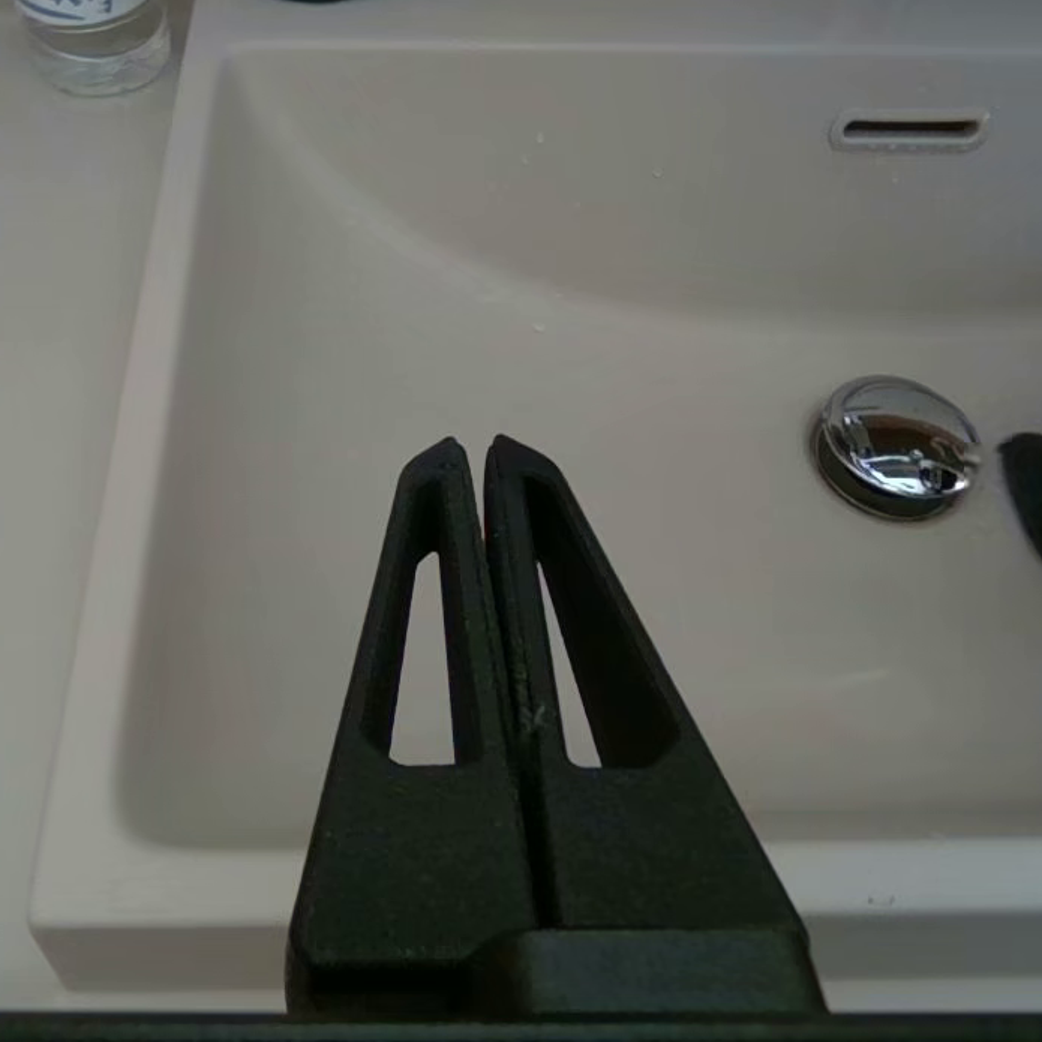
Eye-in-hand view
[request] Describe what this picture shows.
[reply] A closed black two-fingered gripper is held over a pale rectangular sink with a chrome drain plug and an overflow slot, with a clear container on the counter at the top left.
[request] the chrome drain plug at (895,447) how wide
Tell me briefly.
[reply] roughly 7.1 cm
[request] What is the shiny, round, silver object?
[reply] A drain plug
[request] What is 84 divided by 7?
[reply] 12
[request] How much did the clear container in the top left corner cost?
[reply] The photo doesn't show its price, so I can't tell.
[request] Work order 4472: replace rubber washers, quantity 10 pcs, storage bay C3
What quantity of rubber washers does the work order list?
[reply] 10 pcs
